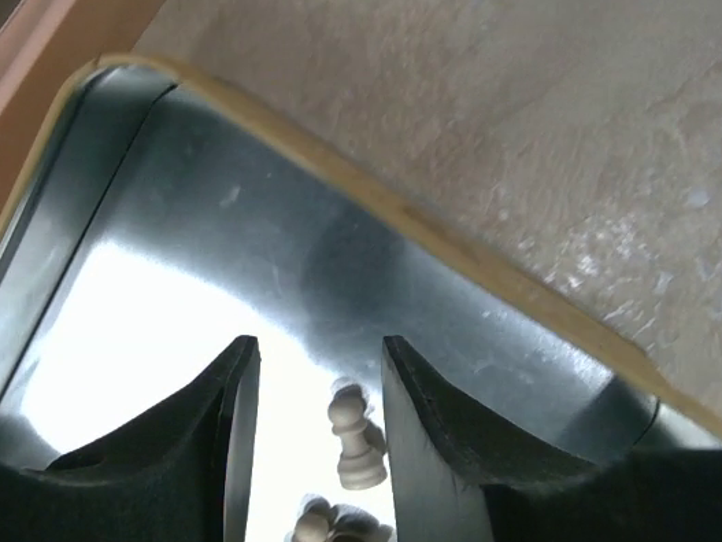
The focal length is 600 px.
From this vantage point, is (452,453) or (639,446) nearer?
(452,453)

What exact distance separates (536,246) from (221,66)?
10.8 cm

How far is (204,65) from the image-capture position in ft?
0.575

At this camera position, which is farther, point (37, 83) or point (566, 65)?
point (566, 65)

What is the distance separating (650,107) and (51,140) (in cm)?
15.8

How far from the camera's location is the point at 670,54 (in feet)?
0.562

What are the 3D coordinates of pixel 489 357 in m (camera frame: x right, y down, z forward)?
(0.040, 0.027, 0.188)

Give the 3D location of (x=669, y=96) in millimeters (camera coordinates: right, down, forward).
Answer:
(87, -49, 173)

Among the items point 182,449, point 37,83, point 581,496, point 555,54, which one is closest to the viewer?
point 581,496

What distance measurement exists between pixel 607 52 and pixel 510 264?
0.065 meters

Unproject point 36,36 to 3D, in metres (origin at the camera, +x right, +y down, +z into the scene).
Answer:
(-0.076, -0.055, 0.135)

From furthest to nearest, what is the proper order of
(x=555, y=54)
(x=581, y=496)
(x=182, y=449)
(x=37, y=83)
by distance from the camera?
1. (x=555, y=54)
2. (x=37, y=83)
3. (x=182, y=449)
4. (x=581, y=496)

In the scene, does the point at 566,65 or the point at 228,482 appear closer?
the point at 228,482

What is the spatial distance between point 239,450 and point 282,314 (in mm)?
81

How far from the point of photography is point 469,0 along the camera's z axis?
0.170 meters

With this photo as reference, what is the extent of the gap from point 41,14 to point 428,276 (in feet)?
0.409

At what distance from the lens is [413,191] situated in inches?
7.12

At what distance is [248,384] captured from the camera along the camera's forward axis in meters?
0.121

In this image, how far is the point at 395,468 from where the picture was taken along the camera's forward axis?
0.387ft

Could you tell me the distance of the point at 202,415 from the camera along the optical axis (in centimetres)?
9.1

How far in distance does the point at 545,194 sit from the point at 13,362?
180mm

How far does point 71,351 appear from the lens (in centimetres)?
19.3

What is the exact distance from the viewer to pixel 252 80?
17.6cm
